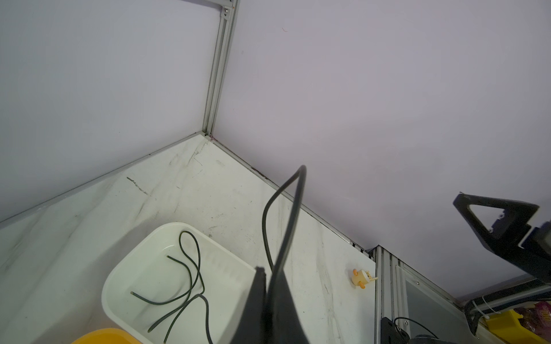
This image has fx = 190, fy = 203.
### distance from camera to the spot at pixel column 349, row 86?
~486 mm

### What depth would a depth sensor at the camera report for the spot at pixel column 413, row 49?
~403 mm

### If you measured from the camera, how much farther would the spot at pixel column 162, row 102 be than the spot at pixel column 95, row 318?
~220 mm

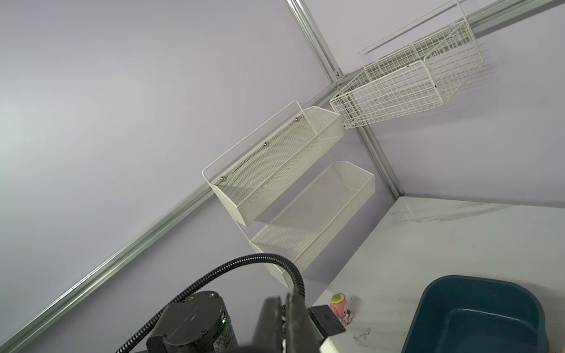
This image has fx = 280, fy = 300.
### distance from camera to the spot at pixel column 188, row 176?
~661 mm

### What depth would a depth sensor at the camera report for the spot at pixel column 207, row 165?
~678 mm

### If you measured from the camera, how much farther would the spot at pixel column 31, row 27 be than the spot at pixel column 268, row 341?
~448 mm

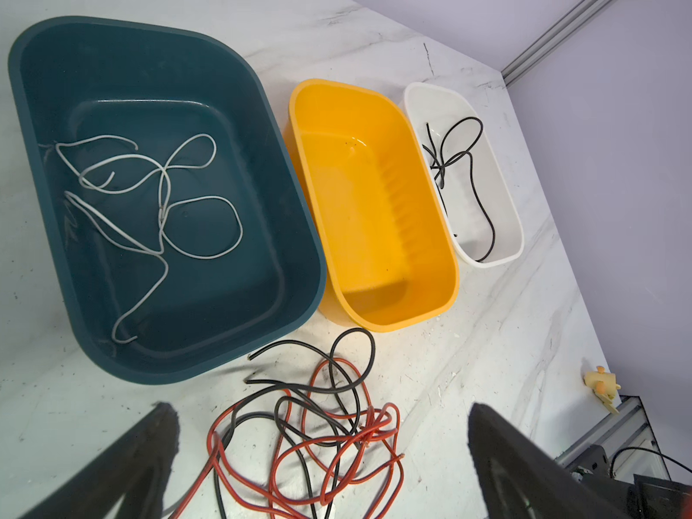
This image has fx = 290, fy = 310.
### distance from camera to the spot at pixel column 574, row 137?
~682 mm

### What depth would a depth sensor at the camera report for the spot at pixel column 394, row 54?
~505 mm

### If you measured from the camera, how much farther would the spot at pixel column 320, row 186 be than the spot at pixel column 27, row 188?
~140 mm

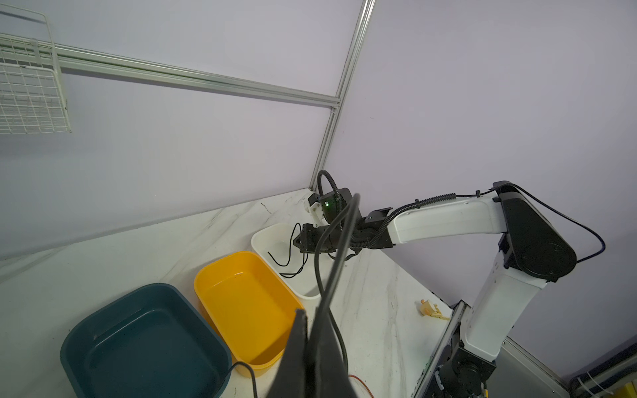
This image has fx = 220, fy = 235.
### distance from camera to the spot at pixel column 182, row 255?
~588 mm

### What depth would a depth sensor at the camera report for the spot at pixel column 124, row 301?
~409 mm

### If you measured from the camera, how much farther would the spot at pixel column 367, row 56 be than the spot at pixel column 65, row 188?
~333 mm

